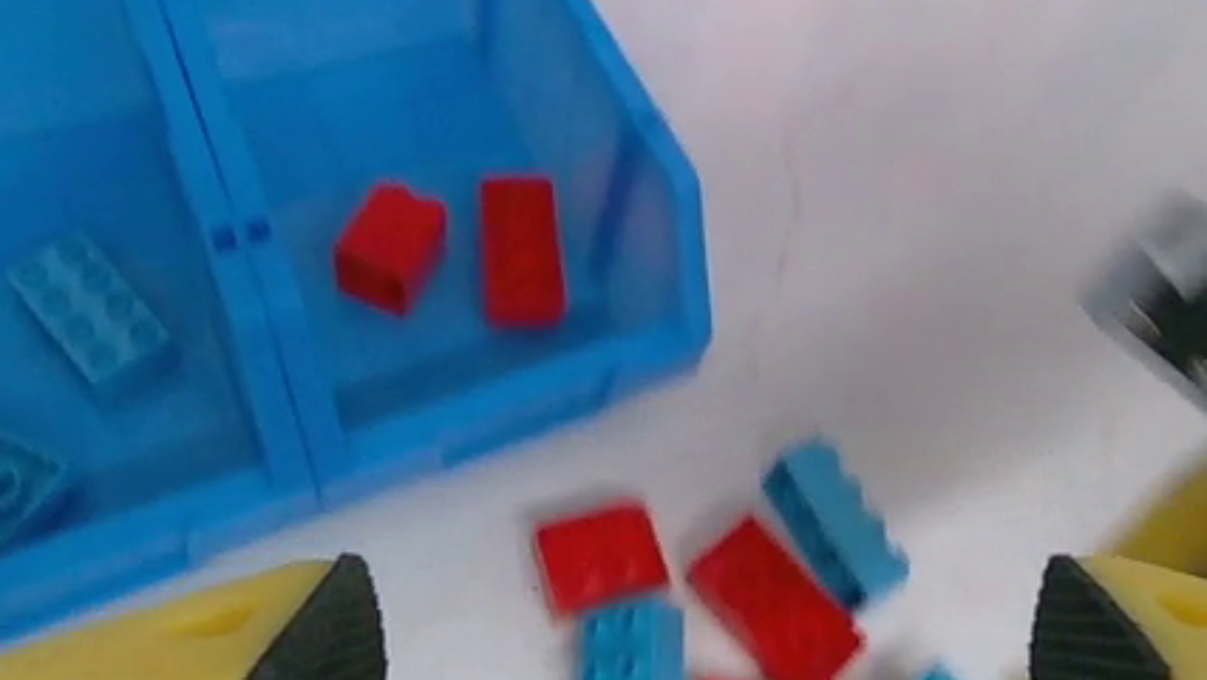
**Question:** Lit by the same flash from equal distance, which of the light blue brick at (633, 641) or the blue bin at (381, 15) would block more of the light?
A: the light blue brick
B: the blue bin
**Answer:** B

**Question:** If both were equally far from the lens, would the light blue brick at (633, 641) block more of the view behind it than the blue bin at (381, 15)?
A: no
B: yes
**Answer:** A

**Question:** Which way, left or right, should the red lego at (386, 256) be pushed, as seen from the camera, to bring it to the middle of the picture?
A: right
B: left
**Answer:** A

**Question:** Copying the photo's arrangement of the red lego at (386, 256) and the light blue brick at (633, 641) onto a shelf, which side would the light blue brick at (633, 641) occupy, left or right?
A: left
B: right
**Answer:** B

